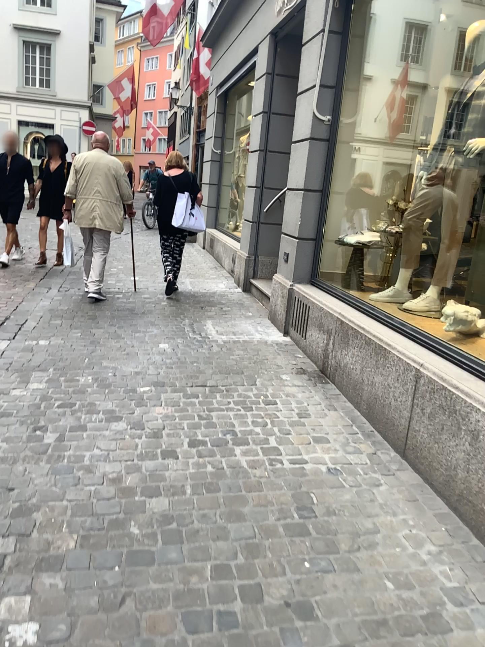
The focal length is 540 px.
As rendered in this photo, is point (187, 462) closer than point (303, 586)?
No

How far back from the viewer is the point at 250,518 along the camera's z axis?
219 cm

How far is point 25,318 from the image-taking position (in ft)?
15.3

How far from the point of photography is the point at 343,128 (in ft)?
14.7

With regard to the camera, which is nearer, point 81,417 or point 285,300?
point 81,417

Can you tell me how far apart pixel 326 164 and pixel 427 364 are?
2.37 meters

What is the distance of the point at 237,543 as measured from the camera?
6.70 feet

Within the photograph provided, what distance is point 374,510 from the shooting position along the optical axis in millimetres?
2303

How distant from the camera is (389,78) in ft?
14.7

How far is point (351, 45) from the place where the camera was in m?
4.34

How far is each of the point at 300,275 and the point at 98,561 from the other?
3.30 meters

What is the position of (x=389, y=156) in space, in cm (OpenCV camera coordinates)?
(128, -139, 467)

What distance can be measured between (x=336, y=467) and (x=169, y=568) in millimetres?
1035

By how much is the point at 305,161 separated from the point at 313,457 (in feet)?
8.84

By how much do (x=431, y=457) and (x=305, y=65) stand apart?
3.34 meters

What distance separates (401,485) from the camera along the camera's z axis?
2518mm

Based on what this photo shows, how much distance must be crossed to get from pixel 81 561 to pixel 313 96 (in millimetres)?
3800

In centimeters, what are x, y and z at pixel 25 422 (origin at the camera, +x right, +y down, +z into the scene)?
(-115, 56, 286)

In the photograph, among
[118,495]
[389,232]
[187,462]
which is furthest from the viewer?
[389,232]

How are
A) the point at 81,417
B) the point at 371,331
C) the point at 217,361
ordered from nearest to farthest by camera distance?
the point at 81,417
the point at 371,331
the point at 217,361

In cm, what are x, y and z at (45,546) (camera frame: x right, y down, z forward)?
(-71, 83, 194)

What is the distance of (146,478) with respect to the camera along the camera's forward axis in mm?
2414

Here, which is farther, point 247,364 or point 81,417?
point 247,364
